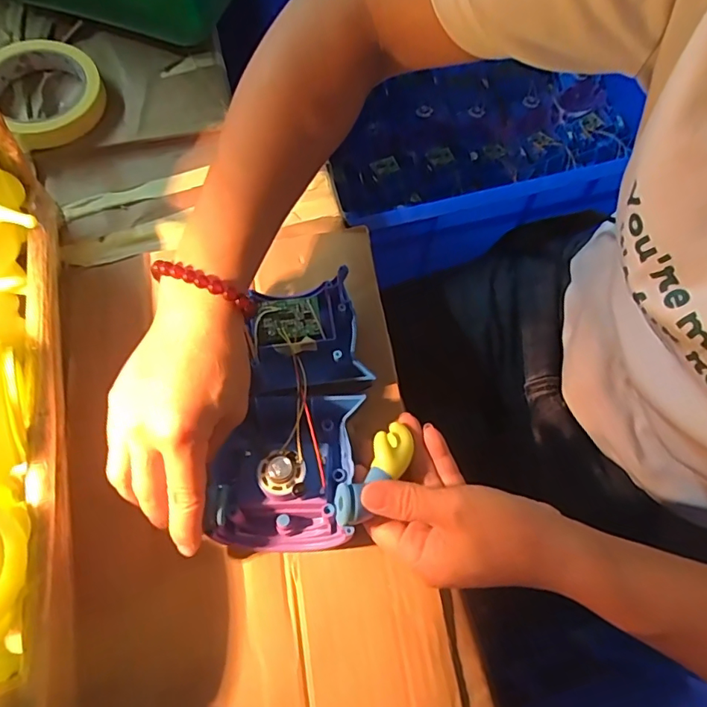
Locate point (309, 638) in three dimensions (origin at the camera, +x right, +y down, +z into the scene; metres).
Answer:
(-0.026, 0.165, 0.292)

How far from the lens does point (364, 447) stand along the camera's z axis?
32.8cm

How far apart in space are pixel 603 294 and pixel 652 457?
133 millimetres

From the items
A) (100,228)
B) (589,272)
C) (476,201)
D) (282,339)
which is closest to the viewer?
(282,339)

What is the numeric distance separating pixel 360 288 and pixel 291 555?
190 millimetres

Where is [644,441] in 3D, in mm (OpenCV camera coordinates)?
(226, 68, 393)

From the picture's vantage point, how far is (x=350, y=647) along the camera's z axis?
0.29 metres

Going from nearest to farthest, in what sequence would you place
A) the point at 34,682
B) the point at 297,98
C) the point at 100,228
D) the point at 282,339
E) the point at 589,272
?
the point at 34,682 → the point at 297,98 → the point at 282,339 → the point at 100,228 → the point at 589,272

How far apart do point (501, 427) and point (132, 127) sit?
44.5 cm

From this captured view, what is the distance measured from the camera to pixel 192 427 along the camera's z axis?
0.815 feet

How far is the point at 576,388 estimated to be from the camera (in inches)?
16.43

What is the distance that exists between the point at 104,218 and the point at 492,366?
379 millimetres

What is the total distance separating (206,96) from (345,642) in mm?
445

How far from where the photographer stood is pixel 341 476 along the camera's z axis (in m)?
0.30

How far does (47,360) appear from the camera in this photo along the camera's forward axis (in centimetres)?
28.3

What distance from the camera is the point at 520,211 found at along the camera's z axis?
21.75 inches

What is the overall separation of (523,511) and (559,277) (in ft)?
1.02

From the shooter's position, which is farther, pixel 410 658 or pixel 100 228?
pixel 100 228

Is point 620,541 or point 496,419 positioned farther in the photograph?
point 496,419

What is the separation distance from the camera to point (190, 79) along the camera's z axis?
45.7 centimetres

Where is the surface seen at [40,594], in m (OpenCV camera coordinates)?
(-0.143, 0.110, 0.230)

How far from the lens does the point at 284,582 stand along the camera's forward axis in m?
0.30

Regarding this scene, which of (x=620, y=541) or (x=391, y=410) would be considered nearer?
(x=620, y=541)
